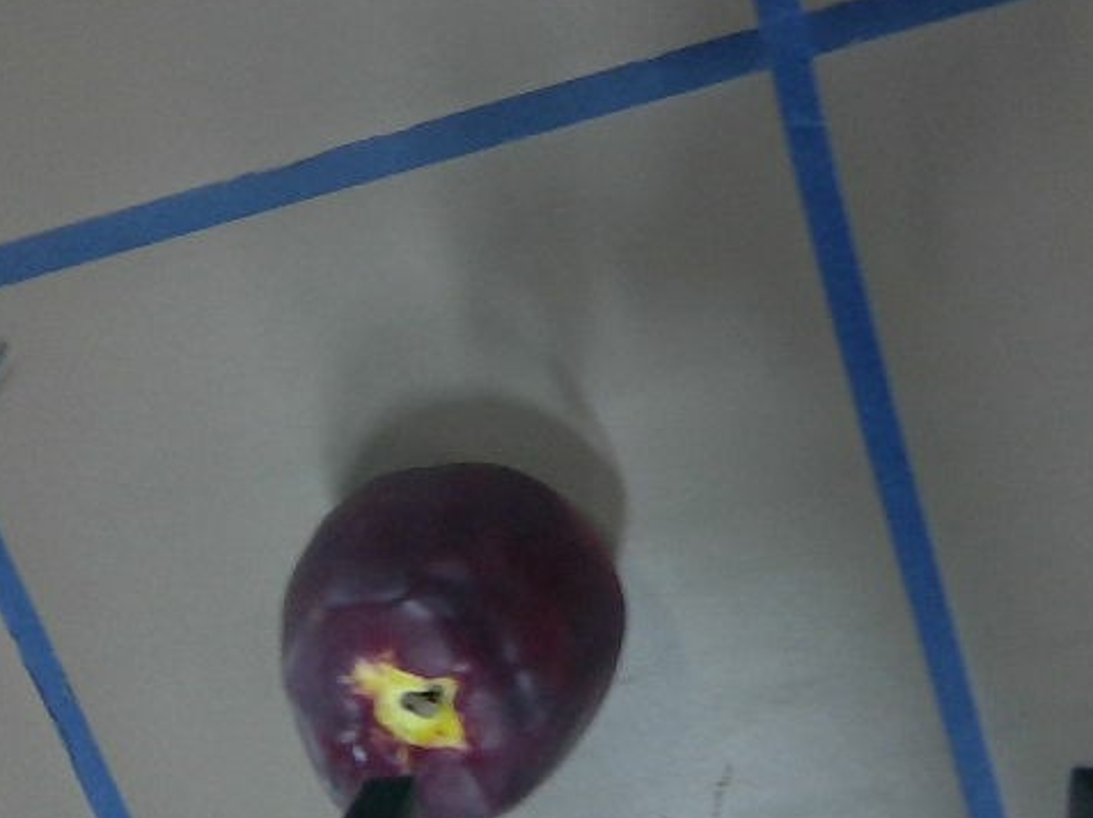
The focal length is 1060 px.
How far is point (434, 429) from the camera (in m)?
0.27
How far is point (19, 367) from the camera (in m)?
0.27
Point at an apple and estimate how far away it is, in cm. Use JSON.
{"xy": [452, 615], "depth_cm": 20.8}
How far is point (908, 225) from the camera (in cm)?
25.5
